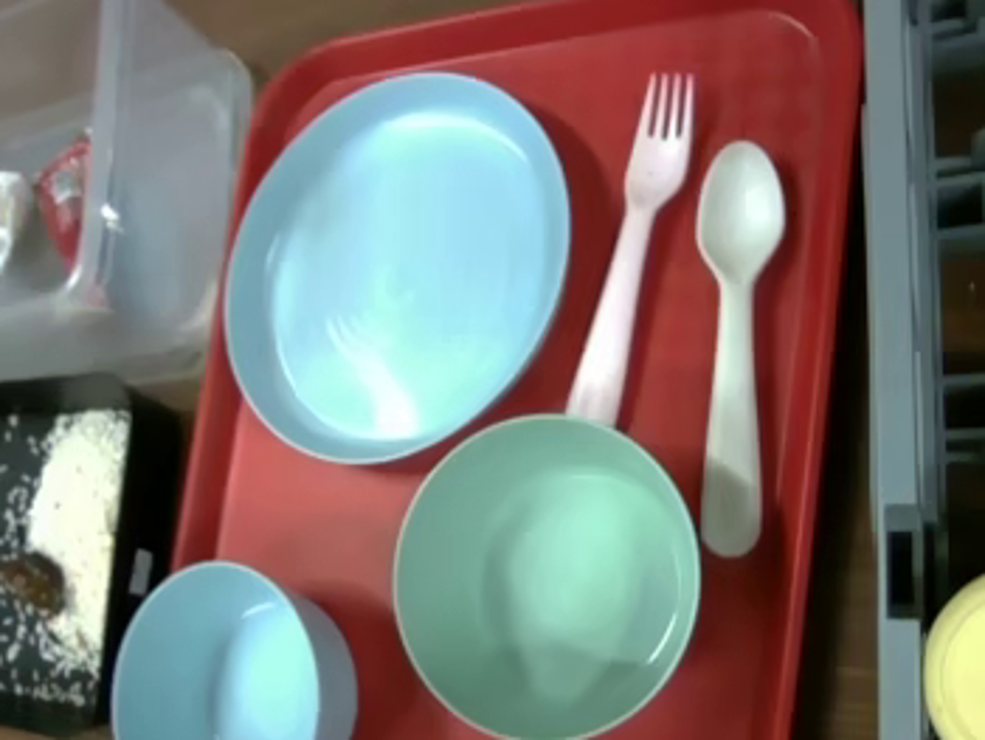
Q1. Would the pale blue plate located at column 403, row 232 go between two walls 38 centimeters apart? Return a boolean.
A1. True

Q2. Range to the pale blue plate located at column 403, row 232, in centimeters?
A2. 43.9 centimeters.

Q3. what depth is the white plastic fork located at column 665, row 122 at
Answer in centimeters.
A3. 37.9 centimeters.

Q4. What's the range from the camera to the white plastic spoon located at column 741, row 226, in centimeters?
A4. 35.5 centimeters.

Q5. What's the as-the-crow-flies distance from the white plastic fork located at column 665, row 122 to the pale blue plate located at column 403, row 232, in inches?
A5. 5.2 inches.

